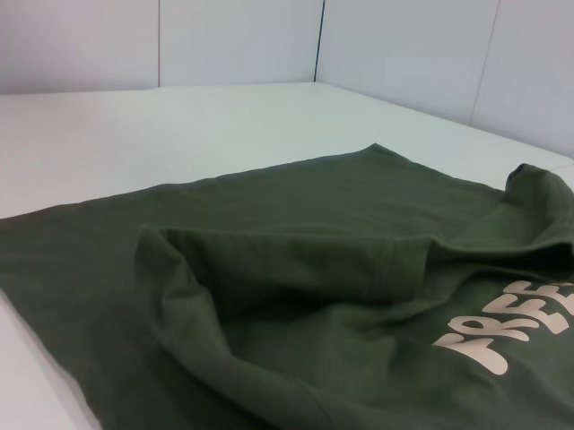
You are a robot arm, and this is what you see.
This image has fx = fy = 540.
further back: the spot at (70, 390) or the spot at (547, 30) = spot at (547, 30)
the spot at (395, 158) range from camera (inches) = 28.3
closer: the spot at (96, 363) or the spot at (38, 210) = spot at (96, 363)
